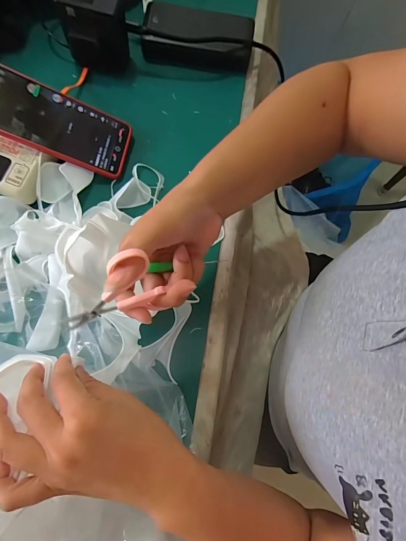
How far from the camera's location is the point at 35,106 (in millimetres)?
380

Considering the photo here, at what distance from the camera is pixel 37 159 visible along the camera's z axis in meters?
0.375

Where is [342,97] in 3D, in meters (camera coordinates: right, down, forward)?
(0.138, -0.167, 0.318)

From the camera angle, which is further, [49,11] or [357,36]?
[357,36]

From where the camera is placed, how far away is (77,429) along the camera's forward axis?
167 millimetres

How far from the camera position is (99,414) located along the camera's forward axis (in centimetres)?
17.7

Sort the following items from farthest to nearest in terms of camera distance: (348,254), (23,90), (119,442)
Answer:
(23,90) > (348,254) > (119,442)

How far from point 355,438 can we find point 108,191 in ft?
1.262

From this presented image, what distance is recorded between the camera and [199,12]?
468mm

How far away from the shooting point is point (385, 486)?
6.56 inches

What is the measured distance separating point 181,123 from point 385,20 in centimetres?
102.0

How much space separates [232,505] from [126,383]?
162 mm

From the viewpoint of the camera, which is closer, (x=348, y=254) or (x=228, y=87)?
(x=348, y=254)

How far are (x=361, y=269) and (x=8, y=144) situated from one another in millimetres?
421

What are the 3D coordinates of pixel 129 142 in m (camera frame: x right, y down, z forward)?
(-0.098, -0.166, 0.415)

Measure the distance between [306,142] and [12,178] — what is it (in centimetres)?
33.9

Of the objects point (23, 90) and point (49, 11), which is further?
point (49, 11)

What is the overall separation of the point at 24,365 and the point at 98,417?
0.111 m

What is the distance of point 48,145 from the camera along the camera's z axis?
376 mm

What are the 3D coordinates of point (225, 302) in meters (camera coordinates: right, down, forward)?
(0.028, 0.044, 0.363)

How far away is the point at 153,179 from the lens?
16.27 inches

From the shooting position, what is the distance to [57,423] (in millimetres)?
175

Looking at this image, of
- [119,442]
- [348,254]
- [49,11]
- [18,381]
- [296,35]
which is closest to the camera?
[119,442]
